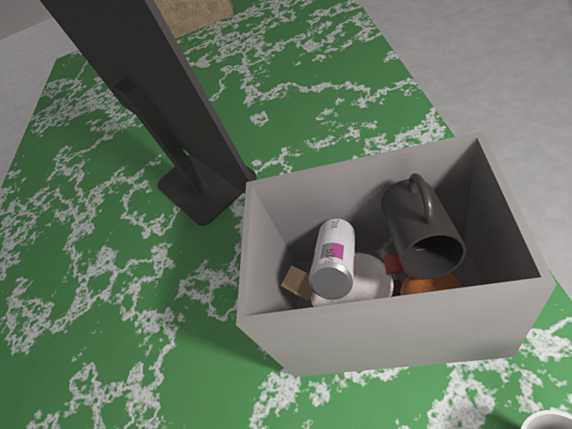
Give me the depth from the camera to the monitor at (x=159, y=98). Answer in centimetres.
60.1cm or so.

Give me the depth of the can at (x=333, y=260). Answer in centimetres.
45.0cm or so.

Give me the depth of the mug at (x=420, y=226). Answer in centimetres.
42.2cm or so.

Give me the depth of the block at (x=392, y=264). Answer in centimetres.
50.0cm or so.

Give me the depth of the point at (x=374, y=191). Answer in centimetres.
52.3cm or so.

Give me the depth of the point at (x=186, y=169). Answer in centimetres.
79.5cm or so.

